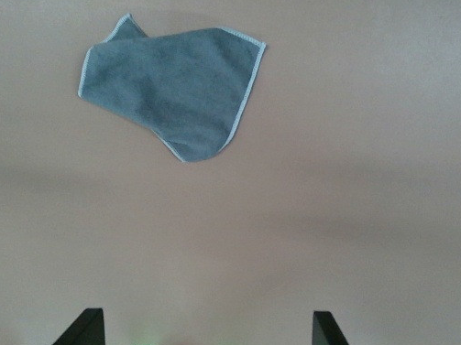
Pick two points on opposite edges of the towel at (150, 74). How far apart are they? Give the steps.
Actual span ≈ 24.6 cm
Edge pixels: (88, 51), (244, 109)
Span in pixels = √((244 − 88)² + (109 − 51)²) = 166 px
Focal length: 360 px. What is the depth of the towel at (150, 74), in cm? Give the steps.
Depth = focal length × actual span ÷ span in pixels = 360 × 24.6 ÷ 166 = 53.3 cm
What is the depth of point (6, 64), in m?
0.525
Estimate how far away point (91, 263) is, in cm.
64.1
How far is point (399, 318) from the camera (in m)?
0.691
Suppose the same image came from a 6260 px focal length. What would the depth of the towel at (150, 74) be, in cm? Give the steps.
Depth = focal length × actual span ÷ span in pixels = 6260 × 24.6 ÷ 166 = 927.7 cm
